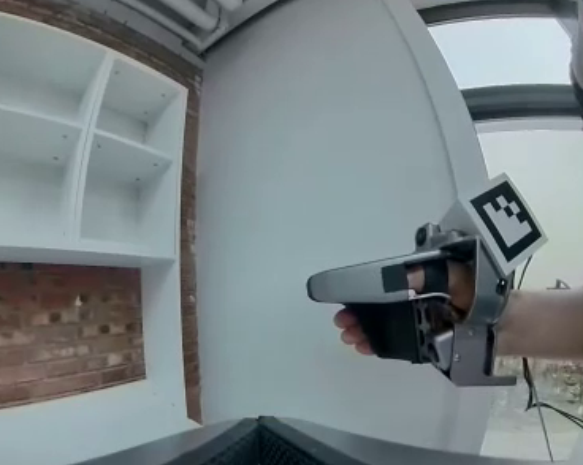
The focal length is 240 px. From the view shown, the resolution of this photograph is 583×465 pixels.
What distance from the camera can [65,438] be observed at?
30.0 cm

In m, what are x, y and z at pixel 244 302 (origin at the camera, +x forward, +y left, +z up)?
(0.911, 0.184, -0.278)

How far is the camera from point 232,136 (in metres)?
1.138

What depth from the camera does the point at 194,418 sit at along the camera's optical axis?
0.860 metres

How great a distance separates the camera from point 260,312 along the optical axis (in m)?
0.869

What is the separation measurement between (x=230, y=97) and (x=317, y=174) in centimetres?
72.6

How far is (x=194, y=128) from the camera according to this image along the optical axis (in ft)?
4.121

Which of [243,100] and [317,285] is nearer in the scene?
[317,285]

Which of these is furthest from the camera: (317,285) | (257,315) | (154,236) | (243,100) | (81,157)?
(243,100)

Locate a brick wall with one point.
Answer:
[26,325]

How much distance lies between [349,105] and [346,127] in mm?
97

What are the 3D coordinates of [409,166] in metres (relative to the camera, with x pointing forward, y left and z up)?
(0.742, -0.363, 0.213)

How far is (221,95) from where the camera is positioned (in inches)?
49.48

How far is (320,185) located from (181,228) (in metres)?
0.651

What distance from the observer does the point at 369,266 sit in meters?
0.172

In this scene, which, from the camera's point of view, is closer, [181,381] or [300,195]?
[181,381]

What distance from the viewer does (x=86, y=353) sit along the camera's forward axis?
562mm

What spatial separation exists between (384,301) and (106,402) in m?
0.882
